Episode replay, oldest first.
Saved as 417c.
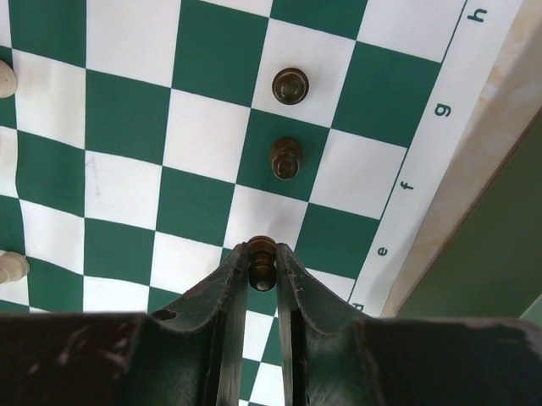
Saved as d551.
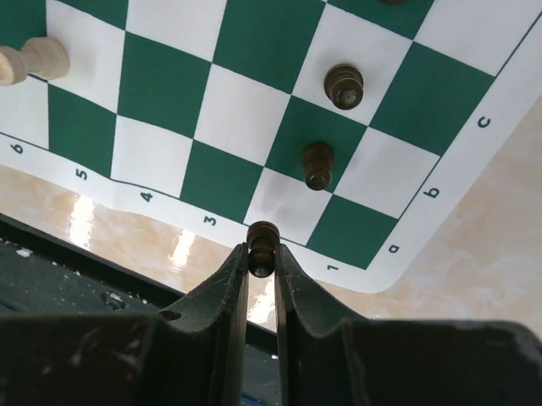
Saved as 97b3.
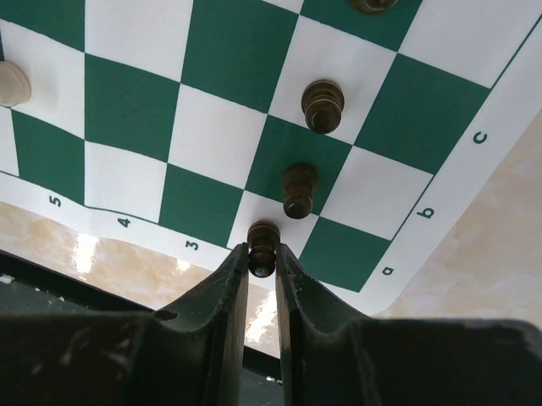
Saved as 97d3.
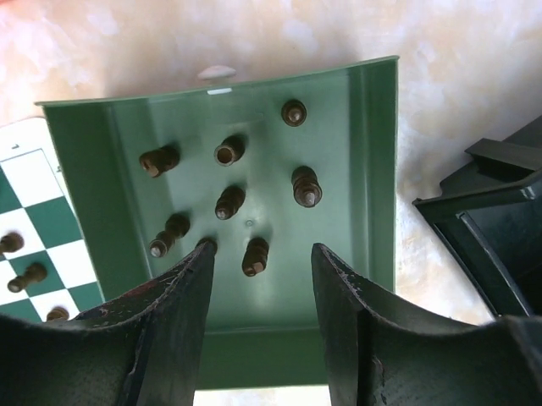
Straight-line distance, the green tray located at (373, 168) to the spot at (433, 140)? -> Just about 4.5 cm.
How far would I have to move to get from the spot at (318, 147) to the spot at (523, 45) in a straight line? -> ~14.0 cm
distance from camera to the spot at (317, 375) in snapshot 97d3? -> Its depth is about 22.6 cm.
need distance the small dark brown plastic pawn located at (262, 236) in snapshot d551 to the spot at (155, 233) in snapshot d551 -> Best guess: 7.7 cm.
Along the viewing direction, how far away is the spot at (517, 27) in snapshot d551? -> Estimated at 12.2 cm.
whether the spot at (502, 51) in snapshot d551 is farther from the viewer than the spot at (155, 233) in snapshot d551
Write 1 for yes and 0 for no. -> 0
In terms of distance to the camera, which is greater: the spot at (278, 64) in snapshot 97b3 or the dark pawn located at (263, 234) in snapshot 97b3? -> The dark pawn located at (263, 234) in snapshot 97b3 is deeper.
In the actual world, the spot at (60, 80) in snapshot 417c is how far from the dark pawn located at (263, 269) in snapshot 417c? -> Straight line: 12.6 cm.
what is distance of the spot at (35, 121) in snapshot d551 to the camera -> Close to 16.7 cm.
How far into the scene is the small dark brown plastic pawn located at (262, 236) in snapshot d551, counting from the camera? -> Somewhere near 15.5 cm.
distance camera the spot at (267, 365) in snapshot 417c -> I'd estimate 20.7 cm.
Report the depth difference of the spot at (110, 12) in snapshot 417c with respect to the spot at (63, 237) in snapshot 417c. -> Just about -4.3 cm.
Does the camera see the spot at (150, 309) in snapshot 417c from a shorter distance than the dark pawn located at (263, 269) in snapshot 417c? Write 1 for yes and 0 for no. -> 0
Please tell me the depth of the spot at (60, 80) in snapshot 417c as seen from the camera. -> Maybe 15.0 cm.
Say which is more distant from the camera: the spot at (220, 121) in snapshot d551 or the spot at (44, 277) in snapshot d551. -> The spot at (44, 277) in snapshot d551 is more distant.
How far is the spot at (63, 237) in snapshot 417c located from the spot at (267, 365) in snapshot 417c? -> That's roughly 14.2 cm.
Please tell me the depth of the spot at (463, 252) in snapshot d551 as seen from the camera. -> About 17.6 cm from the camera.
